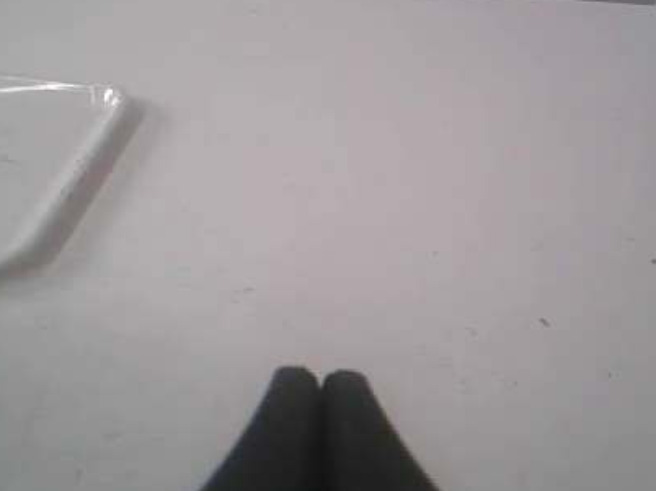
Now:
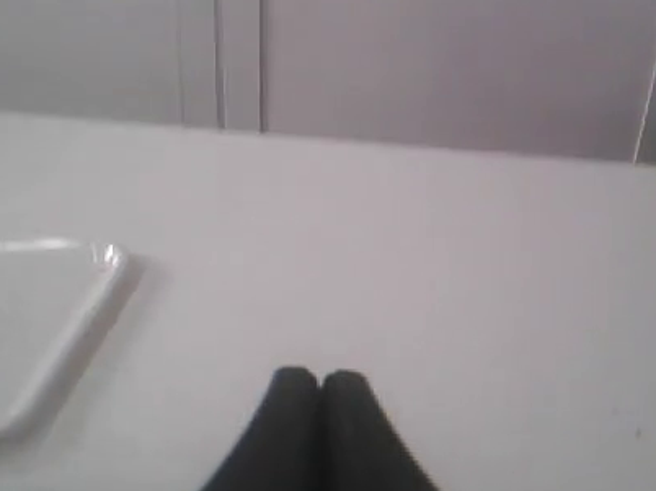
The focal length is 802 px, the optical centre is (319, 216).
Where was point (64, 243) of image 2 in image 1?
[62, 86]
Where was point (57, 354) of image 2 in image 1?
[57, 192]
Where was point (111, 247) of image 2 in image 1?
[110, 89]
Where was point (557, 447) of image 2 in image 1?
[563, 281]
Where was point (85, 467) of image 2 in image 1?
[89, 298]
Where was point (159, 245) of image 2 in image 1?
[158, 88]
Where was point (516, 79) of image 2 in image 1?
out of view
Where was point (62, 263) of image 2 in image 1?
[59, 105]
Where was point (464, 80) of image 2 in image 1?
out of view
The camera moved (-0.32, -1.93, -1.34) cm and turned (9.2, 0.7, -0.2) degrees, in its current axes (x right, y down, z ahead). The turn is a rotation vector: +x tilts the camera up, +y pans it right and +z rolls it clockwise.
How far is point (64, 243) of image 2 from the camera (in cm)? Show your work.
In image 1: (62, 86)
Lens distortion: small
Without the rotation = (62, 86) rotated by (-9.2, -0.7, 0.2) degrees = (55, 215)
Disparity in y = 215 - 243 = -28 px
Pixels from centre = 215 - 216 = -1 px
Depth = (focal length · move down - pixels from centre · move ahead) / disparity = (802 · (-1.93) - (-1) · (-1.34)) / (-28) = (-1547.86 - 1.34) / (-28) = -1549.2 / (-28) = 55.3 cm
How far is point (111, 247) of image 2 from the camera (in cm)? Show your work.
In image 1: (110, 89)
Lens distortion: small
Without the rotation = (110, 89) rotated by (-9.2, -0.7, 0.2) degrees = (102, 218)
Disparity in y = 218 - 247 = -29 px
Pixels from centre = 218 - 216 = 2 px
Depth = (focal length · move down - pixels from centre · move ahead) / disparity = (802 · (-1.93) - 2 · (-1.34)) / (-29) = (-1547.86 - (-2.68)) / (-29) = -1545.18 / (-29) = 53.3 cm
